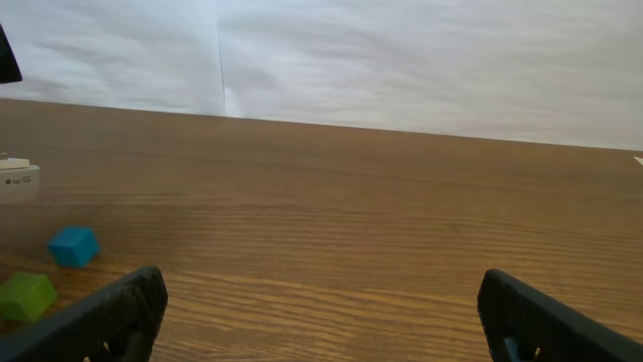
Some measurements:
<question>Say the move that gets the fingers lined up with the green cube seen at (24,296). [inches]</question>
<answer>left by 9.1; down by 4.8</answer>
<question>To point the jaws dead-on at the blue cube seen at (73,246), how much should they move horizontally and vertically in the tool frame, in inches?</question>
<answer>left by 9.2; down by 4.8</answer>
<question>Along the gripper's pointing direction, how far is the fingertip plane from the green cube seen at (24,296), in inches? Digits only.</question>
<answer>4.1</answer>
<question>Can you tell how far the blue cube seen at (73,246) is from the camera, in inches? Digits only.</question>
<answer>12.0</answer>
